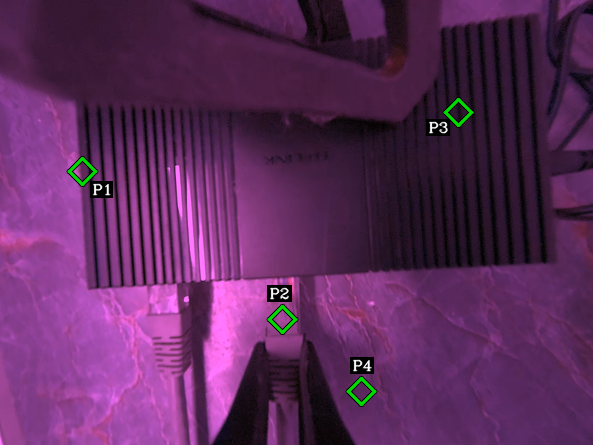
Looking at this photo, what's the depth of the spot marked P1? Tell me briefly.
Estimated at 3.0 inches.
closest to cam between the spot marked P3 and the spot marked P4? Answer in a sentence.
It looks like the spot marked P3 is nearer.
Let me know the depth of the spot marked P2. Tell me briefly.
Depth: 3.8 inches.
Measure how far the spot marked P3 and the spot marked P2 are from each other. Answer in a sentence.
It's about 3.4 inches.
